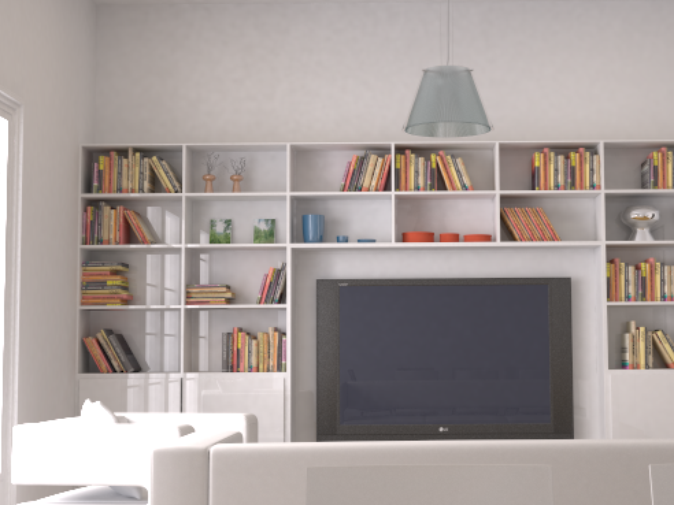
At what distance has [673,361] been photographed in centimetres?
761

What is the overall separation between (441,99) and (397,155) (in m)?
1.90

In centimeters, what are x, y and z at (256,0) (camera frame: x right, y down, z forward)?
(-54, -169, 820)

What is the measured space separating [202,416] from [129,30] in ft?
10.7

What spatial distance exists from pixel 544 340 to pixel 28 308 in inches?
126

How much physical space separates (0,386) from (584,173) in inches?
149

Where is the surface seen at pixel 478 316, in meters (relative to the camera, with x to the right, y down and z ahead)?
(0.92, 0.42, 7.84)

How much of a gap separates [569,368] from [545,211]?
1045 mm

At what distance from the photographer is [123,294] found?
25.8 feet

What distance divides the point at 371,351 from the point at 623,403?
1.64m

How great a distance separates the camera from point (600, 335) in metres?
7.69

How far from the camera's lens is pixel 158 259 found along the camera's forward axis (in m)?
8.09

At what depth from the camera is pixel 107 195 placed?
785 centimetres

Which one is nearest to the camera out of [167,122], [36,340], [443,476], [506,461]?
[443,476]

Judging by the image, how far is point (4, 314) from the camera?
6.46m

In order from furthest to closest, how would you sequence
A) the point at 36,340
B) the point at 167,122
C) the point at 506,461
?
the point at 167,122, the point at 36,340, the point at 506,461

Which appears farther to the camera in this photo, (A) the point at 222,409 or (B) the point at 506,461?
(A) the point at 222,409

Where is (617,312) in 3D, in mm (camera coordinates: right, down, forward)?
(1835, 395, 7865)

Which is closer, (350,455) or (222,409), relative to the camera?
(350,455)

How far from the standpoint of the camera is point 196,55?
827cm

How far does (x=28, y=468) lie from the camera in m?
5.33

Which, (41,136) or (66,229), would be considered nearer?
(41,136)

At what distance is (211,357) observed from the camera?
801 cm
